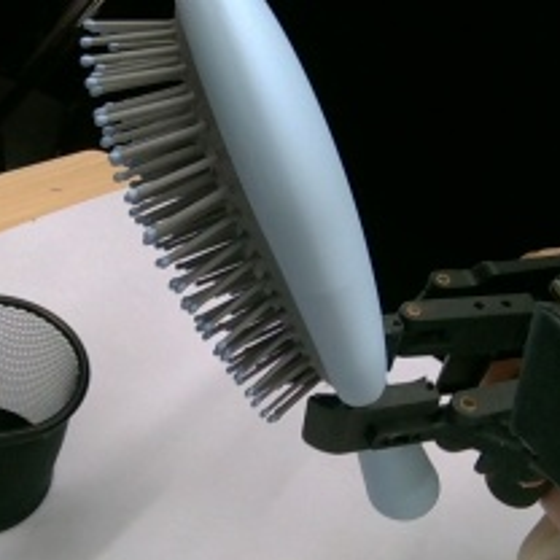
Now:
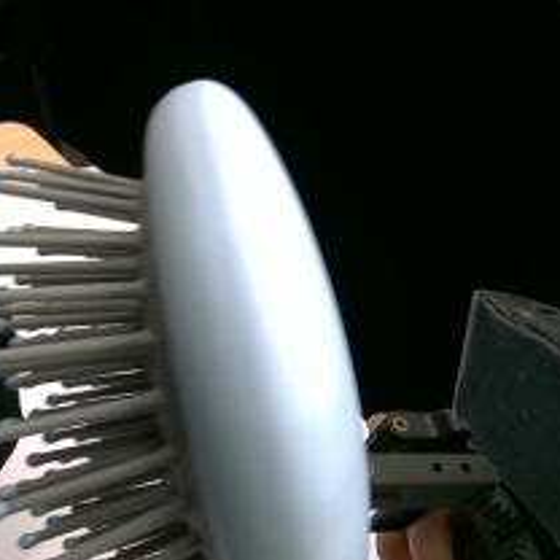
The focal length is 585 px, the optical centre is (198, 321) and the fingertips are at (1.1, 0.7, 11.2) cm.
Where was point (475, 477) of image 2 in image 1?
[516, 309]
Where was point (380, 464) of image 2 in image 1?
[426, 305]
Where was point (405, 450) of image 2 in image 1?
[447, 296]
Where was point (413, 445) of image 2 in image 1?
[455, 292]
